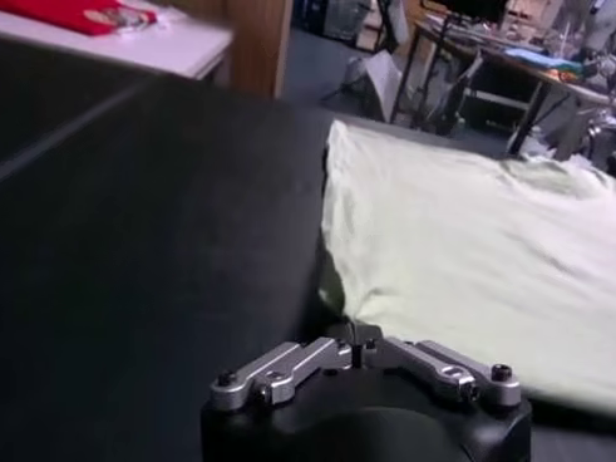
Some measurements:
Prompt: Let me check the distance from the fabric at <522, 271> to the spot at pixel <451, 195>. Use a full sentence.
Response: A straight line from the fabric at <522, 271> to the spot at pixel <451, 195> would be 13.4 centimeters long.

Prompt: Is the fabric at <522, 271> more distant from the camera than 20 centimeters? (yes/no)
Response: Yes

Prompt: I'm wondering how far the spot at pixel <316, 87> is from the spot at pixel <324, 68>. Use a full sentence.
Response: The vector from the spot at pixel <324, 68> to the spot at pixel <316, 87> has a length of 75.5 centimeters.

